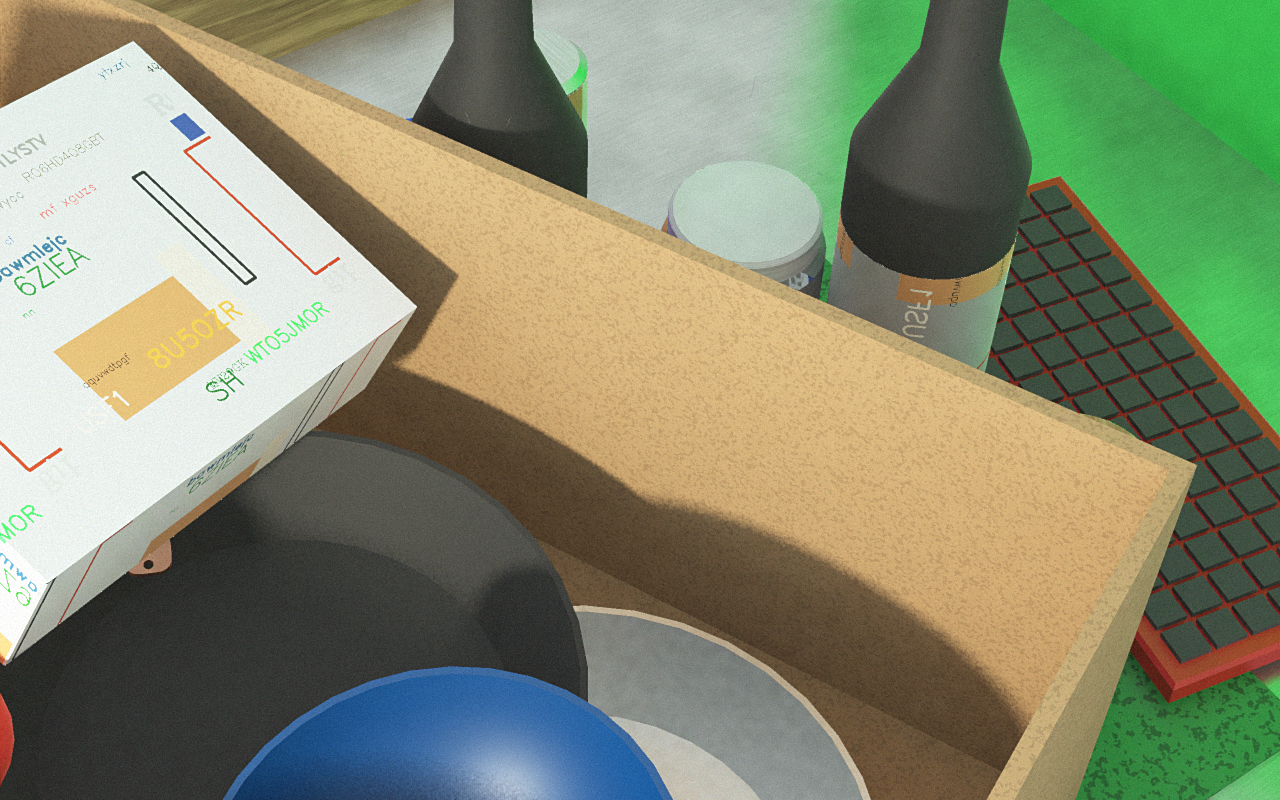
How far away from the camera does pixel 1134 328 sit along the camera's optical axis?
3.424 ft

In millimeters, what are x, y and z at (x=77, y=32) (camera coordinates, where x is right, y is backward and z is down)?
(-239, -891, -156)

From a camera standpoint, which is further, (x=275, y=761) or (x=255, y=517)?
(x=255, y=517)

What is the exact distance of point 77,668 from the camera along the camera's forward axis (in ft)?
2.742

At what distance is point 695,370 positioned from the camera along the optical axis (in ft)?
2.688

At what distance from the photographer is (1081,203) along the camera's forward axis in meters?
1.107

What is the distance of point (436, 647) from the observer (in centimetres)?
85.0

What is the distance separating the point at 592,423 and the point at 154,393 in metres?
0.203

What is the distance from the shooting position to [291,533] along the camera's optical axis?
0.876 m

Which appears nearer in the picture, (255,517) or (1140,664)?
(255,517)

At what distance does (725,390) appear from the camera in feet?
2.682

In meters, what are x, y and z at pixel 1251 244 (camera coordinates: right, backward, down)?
(0.325, -1.114, -0.083)

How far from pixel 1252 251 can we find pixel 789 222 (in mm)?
320

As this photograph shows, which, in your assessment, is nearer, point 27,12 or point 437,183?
point 437,183

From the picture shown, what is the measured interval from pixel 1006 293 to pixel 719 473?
26.6 cm

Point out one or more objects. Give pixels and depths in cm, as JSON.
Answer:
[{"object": "box", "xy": [153, 328], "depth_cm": 76.3}]

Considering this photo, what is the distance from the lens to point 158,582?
0.862 metres

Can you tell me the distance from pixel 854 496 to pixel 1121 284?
0.309m
